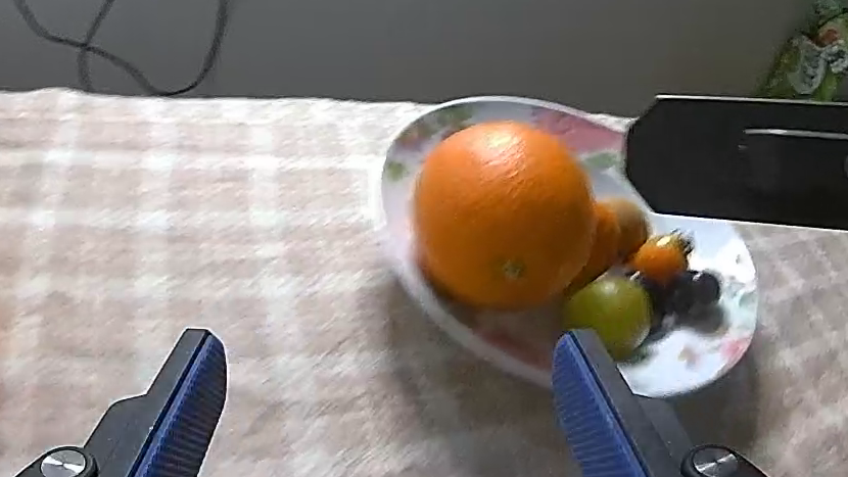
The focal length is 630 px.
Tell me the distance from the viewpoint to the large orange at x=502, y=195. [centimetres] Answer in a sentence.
Measured from the camera, the large orange at x=502, y=195 is 19.1 cm away.
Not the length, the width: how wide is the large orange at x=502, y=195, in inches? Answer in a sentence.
The large orange at x=502, y=195 is approximately 2.4 in in width.
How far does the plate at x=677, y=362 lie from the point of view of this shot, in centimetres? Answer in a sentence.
Along the camera's viewing axis, the plate at x=677, y=362 is 21.1 cm out.
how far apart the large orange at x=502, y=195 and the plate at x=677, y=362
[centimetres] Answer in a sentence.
The distance from the large orange at x=502, y=195 to the plate at x=677, y=362 is 9.9 cm.
